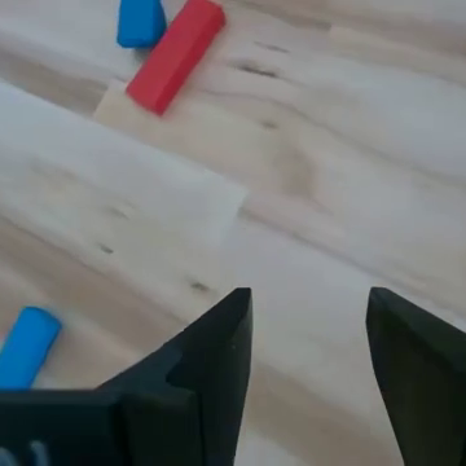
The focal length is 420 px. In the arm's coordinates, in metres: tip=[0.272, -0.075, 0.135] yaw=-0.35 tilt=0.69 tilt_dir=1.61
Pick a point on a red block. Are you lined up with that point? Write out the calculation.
Red block: at (155, 84)
Spot straight below the gripper: (367, 333)
Error right in the image ≈ -0.137 m
Error up in the image ≈ 0.176 m
Image right, in the arm's axes = (cos(yaw), sin(yaw)) = (cos(-0.35), sin(-0.35)) = (0.939, -0.343)
Image up, in the arm's axes = (-sin(yaw), cos(yaw)) = (0.343, 0.939)
Move = error right × image right + error up × image up = -0.137 × (0.939, -0.343) + 0.176 × (0.343, 0.939) = (-0.068, 0.212) m
Target = tip + move = (0.272, -0.075) + (-0.068, 0.212) = (0.204, 0.137) m
Length of the move = √((-0.068)² + 0.212²) = 0.223 m
Lined up (within 0.02 m)? 0.223 ≥ 0.02, so no
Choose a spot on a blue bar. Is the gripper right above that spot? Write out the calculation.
Blue bar: at (38, 328)
Spot straight below the gripper: (367, 333)
Error right in the image ≈ -0.214 m
Error up in the image ≈ 0.005 m
Image right, in the arm's axes = (cos(yaw), sin(yaw)) = (cos(-0.35), sin(-0.35)) = (0.939, -0.343)
Image up, in the arm's axes = (-sin(yaw), cos(yaw)) = (0.343, 0.939)
Move = error right × image right + error up × image up = -0.214 × (0.939, -0.343) + 0.005 × (0.343, 0.939) = (-0.199, 0.078) m
Target = tip + move = (0.272, -0.075) + (-0.199, 0.078) = (0.073, 0.003) m
Length of the move = √((-0.199)² + 0.078²) = 0.214 m
Lined up (within 0.02 m)? 0.214 ≥ 0.02, so no
